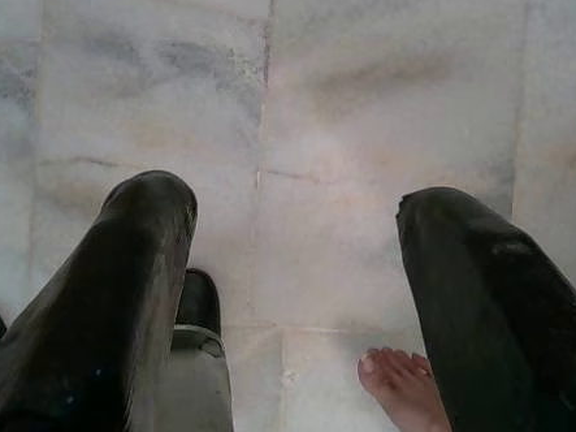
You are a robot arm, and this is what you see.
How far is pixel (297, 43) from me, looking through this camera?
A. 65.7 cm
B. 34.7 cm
A
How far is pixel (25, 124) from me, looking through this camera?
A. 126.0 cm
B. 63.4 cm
B
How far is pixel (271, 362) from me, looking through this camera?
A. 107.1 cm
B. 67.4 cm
B
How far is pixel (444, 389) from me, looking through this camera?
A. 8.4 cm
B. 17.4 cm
A
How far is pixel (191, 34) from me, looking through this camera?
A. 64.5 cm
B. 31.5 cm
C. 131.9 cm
A
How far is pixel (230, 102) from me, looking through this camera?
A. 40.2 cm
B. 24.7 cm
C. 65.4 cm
C
